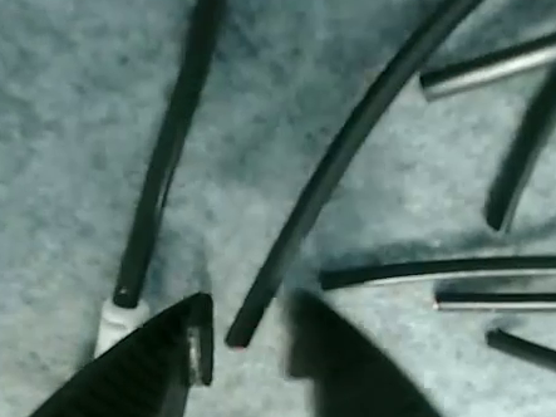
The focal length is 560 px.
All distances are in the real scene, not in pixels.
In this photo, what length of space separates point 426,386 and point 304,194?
0.203ft

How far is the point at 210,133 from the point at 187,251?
0.085ft

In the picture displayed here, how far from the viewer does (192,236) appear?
0.11 m

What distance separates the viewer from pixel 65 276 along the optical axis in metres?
0.12

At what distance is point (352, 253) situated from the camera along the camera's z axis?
0.11 meters

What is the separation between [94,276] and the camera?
0.12 meters

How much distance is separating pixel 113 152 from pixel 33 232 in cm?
2.5

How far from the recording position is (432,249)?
11.3cm

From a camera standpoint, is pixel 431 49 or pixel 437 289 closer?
pixel 431 49

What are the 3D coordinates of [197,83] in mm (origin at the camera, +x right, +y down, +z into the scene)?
(-13, -21, 94)

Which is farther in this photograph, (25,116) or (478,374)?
(478,374)

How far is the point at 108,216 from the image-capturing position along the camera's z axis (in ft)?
0.35

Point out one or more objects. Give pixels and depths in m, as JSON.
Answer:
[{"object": "small white fitting", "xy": [119, 327], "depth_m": 0.114}]

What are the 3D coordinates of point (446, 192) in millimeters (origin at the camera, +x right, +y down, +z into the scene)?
(31, -3, 106)

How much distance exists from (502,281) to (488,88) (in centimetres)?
4.2

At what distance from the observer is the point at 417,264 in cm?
11.3

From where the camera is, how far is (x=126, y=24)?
0.09m
